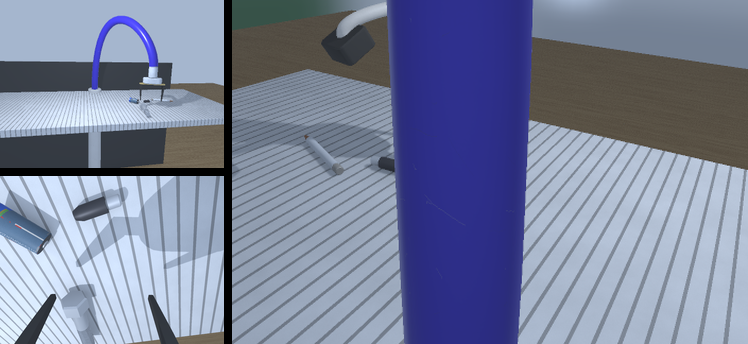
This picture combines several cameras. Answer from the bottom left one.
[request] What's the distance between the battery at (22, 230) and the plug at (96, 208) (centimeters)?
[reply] approximately 7.0 centimeters
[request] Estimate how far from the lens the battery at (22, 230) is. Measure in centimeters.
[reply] approximately 12.0 centimeters
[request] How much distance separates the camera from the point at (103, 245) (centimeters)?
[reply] approximately 15.1 centimeters
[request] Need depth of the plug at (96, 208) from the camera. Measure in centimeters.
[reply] approximately 11.7 centimeters
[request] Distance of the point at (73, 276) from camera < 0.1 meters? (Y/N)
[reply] N
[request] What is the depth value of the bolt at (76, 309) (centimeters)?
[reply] approximately 16.0 centimeters
